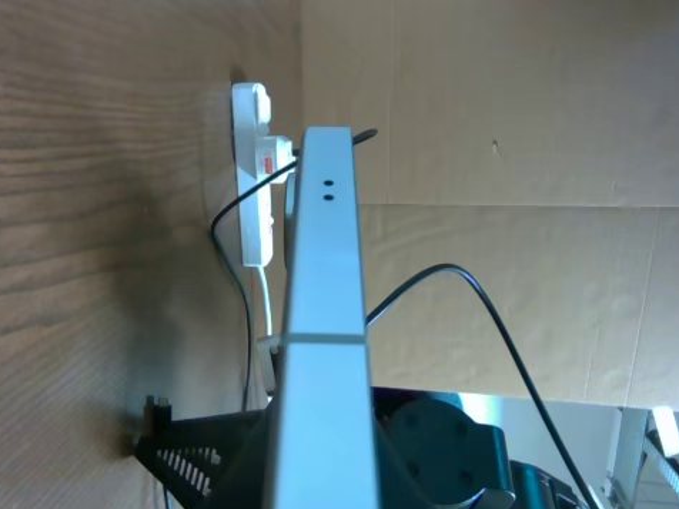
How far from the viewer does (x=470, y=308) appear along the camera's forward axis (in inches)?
38.28

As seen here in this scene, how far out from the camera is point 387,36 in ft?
2.803

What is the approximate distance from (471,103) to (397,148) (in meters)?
0.155

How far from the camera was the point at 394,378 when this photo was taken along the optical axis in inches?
40.88

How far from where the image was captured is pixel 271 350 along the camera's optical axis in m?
0.305

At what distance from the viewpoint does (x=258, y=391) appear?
0.623 meters

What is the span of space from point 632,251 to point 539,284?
0.171 metres

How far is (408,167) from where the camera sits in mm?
915

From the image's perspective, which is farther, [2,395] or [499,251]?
[499,251]

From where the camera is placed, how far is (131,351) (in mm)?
304

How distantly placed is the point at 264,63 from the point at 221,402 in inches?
17.27

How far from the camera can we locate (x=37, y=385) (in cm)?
21.8

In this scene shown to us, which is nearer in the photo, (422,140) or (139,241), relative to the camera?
(139,241)

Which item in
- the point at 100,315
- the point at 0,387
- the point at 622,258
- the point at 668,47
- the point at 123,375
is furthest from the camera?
the point at 622,258

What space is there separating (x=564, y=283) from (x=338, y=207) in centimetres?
93.5

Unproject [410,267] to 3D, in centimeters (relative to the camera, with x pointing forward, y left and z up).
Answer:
(96.9, -14.4, -2.7)

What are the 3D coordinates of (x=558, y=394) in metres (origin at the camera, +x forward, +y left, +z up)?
(0.992, -0.456, -0.293)

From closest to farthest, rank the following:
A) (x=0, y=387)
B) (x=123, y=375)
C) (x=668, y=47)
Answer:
(x=0, y=387) < (x=123, y=375) < (x=668, y=47)

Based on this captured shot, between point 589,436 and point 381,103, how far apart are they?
11.999ft

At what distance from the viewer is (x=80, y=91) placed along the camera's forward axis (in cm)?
24.6

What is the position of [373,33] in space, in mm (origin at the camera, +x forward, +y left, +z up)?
(858, -60, 407)

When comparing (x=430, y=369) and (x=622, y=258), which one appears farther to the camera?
(x=430, y=369)

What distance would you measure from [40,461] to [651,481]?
4327 mm
